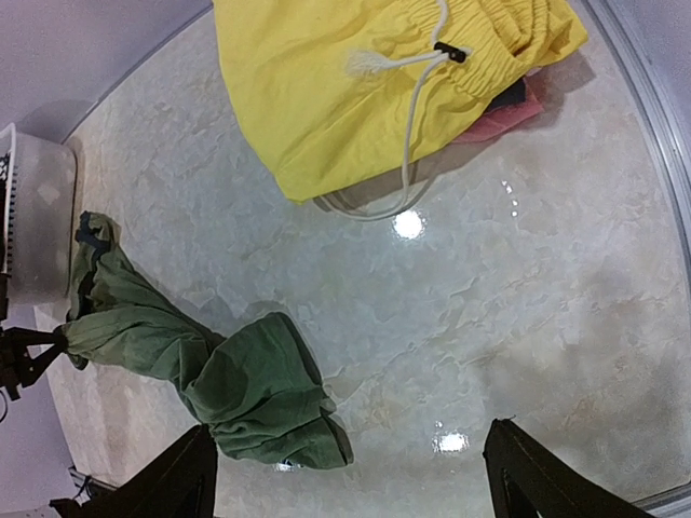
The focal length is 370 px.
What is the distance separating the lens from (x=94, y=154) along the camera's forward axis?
51.9cm

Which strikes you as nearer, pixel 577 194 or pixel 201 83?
pixel 577 194

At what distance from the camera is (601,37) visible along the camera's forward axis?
0.24 meters

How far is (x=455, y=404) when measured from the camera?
0.30m

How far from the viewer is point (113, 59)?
0.46 m

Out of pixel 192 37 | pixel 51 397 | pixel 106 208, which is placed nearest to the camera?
pixel 192 37

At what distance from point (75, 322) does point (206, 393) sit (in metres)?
0.24

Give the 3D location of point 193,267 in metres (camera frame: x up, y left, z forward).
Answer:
(-0.011, 0.183, 0.415)

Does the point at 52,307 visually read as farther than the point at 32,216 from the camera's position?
Yes

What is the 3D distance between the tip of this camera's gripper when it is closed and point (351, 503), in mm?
326

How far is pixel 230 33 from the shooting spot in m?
0.29

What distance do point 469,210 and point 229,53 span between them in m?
0.26

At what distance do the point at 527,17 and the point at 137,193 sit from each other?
0.50 m

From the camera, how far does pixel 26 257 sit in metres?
0.45

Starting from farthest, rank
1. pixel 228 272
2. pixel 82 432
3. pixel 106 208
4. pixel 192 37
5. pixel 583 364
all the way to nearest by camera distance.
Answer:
pixel 82 432 → pixel 106 208 → pixel 192 37 → pixel 228 272 → pixel 583 364

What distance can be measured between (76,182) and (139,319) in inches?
14.15

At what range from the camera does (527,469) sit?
0.223 ft

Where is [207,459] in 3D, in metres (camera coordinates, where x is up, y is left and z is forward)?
(-0.056, 0.039, 0.088)

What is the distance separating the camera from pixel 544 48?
0.635 feet

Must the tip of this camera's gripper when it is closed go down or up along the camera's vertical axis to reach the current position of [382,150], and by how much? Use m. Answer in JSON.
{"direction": "up", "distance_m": 0.133}

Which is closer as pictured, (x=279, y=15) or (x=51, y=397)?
(x=279, y=15)

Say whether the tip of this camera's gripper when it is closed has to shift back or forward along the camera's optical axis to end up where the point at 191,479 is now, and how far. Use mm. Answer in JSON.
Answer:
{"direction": "back", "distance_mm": 17}

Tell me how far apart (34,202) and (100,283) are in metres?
0.20

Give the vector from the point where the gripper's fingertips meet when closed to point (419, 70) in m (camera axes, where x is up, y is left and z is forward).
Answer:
(0.178, -0.047, 0.130)

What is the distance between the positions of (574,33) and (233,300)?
40.4 centimetres

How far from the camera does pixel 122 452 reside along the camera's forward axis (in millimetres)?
508

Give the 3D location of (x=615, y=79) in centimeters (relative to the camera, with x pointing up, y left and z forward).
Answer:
(15.8, -23.8, 24.0)
